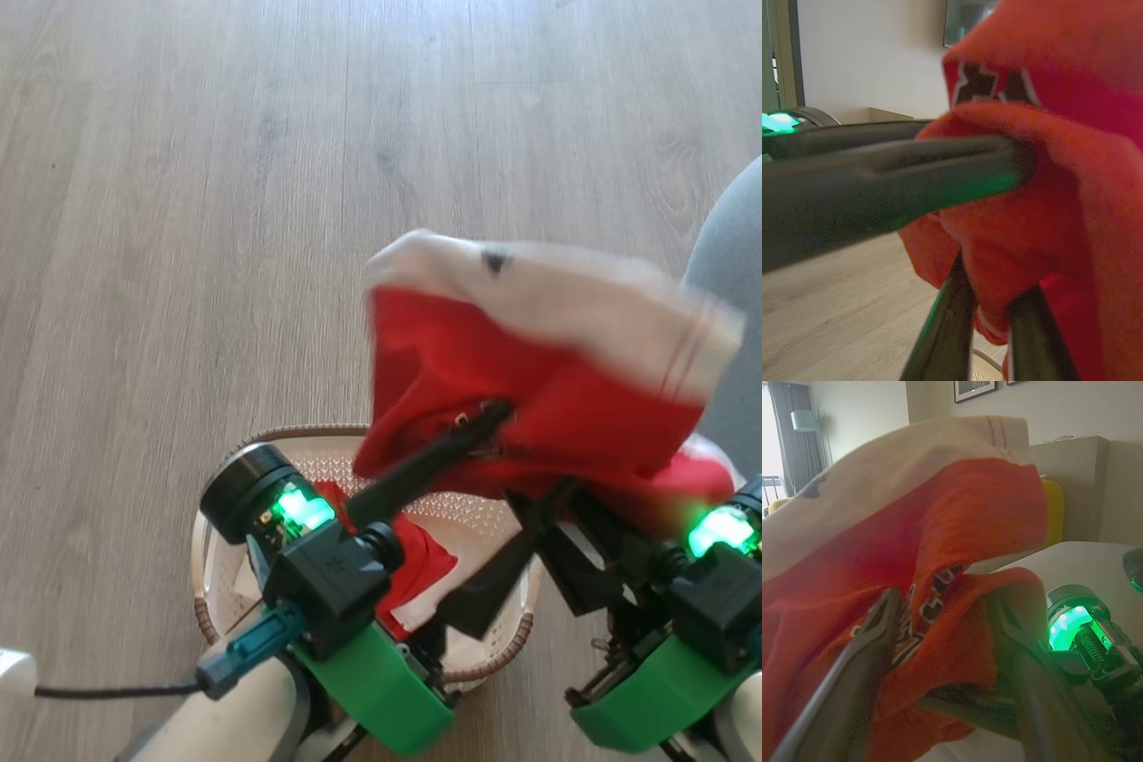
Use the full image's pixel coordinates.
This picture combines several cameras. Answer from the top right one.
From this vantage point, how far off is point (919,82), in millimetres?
1691 mm
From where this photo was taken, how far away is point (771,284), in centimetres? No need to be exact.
90 cm
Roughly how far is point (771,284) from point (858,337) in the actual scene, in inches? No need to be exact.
15 in
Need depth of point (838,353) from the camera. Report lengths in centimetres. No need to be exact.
68 cm
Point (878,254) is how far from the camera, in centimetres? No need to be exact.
107 cm
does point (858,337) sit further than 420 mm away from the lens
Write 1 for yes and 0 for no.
1
